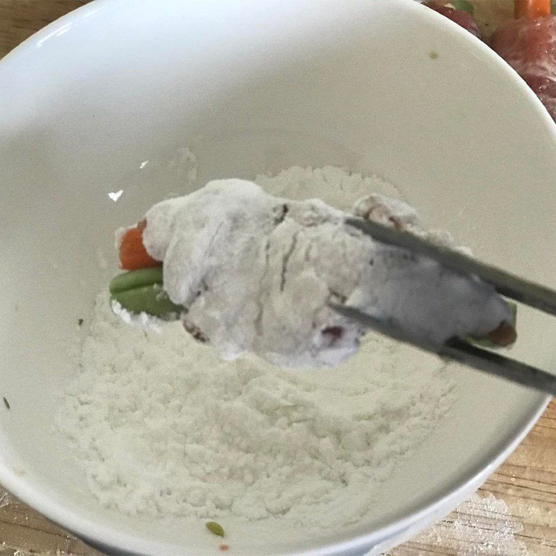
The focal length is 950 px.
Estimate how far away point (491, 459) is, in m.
0.190
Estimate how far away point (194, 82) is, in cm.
26.4
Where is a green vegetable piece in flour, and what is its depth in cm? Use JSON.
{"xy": [144, 293], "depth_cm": 20.2}
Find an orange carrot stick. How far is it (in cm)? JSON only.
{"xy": [135, 250], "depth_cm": 20.3}
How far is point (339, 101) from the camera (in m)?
0.269
